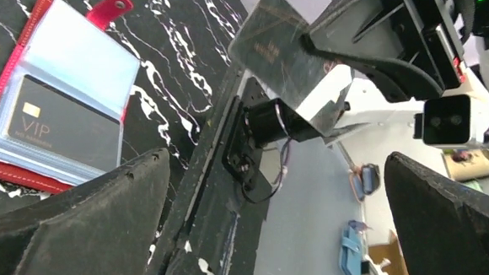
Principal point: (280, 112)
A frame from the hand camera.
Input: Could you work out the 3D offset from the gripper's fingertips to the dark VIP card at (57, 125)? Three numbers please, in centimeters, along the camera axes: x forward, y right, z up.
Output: [11.8, -16.3, 0.8]
